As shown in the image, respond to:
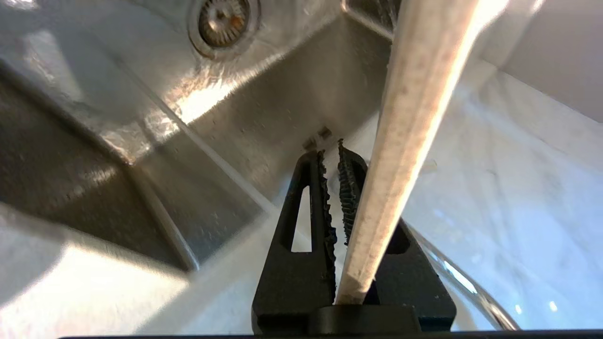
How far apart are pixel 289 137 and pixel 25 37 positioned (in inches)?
12.21

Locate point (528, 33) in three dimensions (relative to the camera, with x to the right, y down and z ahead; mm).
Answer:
(412, -246, 535)

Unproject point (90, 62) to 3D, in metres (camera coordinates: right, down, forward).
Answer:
(-0.235, -0.120, 0.336)

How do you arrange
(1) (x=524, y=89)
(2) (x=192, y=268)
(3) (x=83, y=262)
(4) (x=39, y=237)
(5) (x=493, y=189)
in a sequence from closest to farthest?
(4) (x=39, y=237) < (3) (x=83, y=262) < (2) (x=192, y=268) < (5) (x=493, y=189) < (1) (x=524, y=89)

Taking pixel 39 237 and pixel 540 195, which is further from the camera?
pixel 540 195

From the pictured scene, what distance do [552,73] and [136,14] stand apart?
68.2 cm

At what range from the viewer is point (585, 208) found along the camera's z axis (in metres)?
0.470

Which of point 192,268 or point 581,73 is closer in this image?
point 192,268

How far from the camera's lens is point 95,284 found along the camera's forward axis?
0.801 feet

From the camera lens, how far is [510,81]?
60.0 centimetres

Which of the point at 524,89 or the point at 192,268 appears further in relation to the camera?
the point at 524,89

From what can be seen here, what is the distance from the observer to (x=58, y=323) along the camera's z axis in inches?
9.53

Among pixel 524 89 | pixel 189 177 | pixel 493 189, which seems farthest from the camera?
pixel 524 89

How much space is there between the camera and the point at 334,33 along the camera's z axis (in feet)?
1.779

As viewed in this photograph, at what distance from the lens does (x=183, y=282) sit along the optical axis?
1.155 ft

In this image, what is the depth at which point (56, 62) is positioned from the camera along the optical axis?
0.313 meters

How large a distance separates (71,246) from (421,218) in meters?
0.448

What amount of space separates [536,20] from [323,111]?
410mm

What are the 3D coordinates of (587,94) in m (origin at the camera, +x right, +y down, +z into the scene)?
(0.508, -0.133, 0.525)

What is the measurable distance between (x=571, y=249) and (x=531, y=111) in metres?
0.260

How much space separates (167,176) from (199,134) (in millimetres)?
79

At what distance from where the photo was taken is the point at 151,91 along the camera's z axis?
410 mm

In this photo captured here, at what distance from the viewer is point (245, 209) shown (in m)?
0.420
